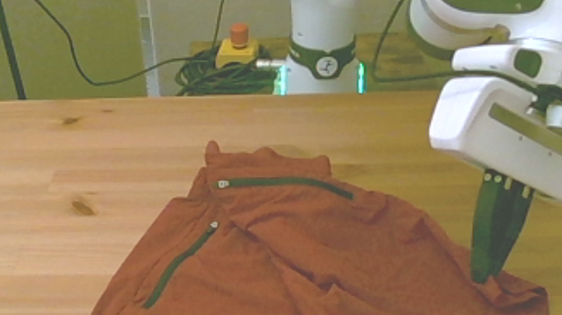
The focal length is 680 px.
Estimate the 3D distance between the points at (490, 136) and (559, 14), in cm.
13.1
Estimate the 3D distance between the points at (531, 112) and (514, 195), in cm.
7.7
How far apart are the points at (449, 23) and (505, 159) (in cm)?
14.5
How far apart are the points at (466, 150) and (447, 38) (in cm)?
15.4
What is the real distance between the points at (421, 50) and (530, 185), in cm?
20.4
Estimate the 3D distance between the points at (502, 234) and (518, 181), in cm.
5.1
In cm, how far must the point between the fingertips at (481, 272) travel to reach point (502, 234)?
4.0
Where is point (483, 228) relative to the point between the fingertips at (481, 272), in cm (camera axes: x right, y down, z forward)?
0.1, -4.1, -0.2
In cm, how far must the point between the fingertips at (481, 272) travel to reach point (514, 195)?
7.7
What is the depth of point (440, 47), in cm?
72.2
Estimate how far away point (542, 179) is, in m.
0.624
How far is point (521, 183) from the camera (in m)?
0.622
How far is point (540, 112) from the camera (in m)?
0.612
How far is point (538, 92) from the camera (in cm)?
60.9
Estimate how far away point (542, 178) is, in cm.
62.4
